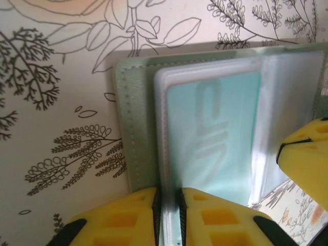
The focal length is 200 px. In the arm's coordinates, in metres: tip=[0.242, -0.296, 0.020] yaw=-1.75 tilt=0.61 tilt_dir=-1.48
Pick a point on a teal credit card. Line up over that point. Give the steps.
Teal credit card: at (215, 139)
Going straight down, the gripper lands at: (169, 196)
Gap right in the image ≈ 0.027 m
Gap up in the image ≈ 0.023 m
Image right, in the arm's axes = (cos(yaw), sin(yaw)) = (cos(-1.75), sin(-1.75)) = (-0.178, -0.984)
Image up, in the arm's axes = (-sin(yaw), cos(yaw)) = (0.984, -0.178)
Move = gap right × image right + gap up × image up = 0.027 × (-0.178, -0.984) + 0.023 × (0.984, -0.178) = (0.018, -0.031) m
Target = tip + move = (0.242, -0.296) + (0.018, -0.031) = (0.260, -0.327) m
Distance to move = √(0.018² + (-0.031)²) = 0.036 m
Lined up already (within 0.02 m)? 0.036 ≥ 0.02, so no
